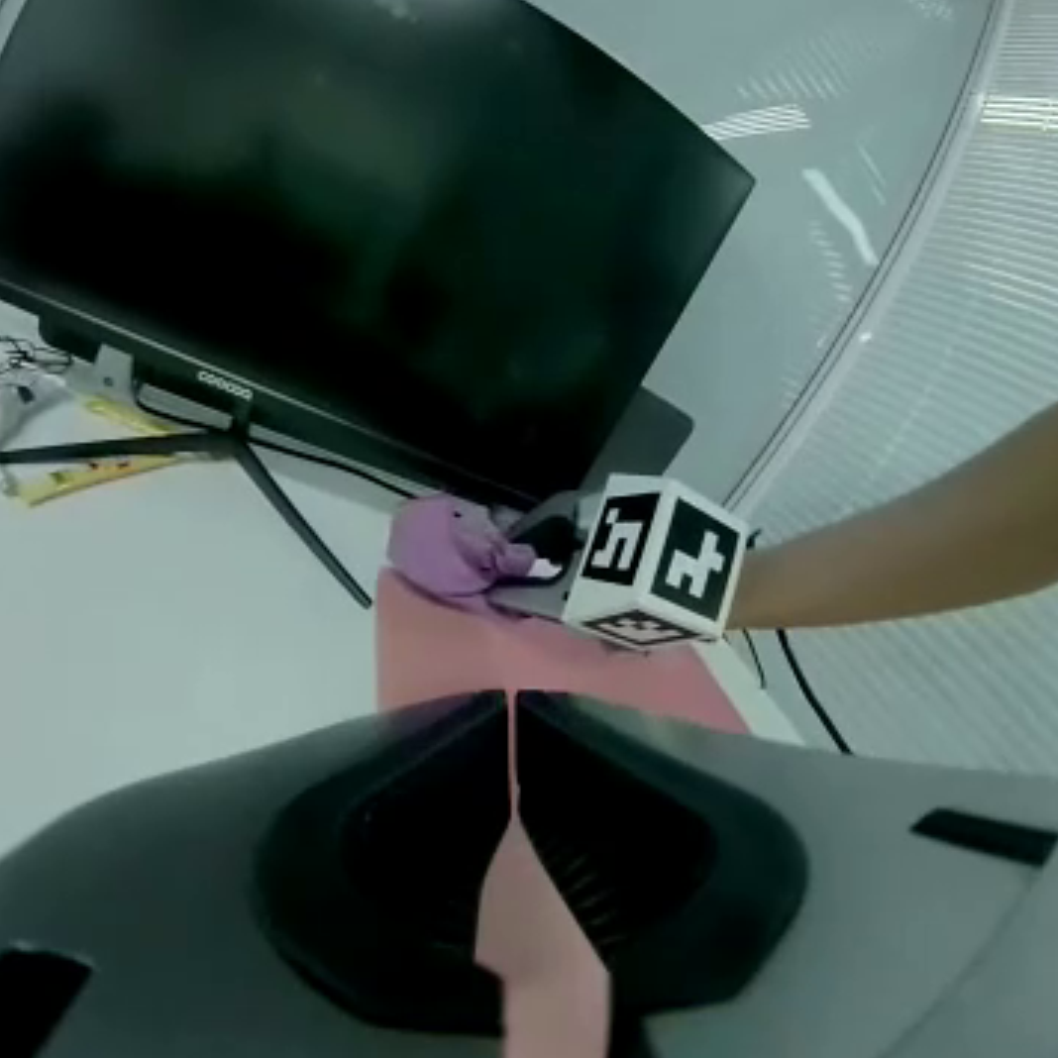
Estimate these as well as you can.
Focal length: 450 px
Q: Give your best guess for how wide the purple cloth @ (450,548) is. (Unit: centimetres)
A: About 9.3 cm
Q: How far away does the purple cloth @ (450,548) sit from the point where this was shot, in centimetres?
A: About 33.1 cm
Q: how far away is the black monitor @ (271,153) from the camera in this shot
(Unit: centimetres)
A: About 24.3 cm
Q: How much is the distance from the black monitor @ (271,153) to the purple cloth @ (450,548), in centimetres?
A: About 31.0 cm
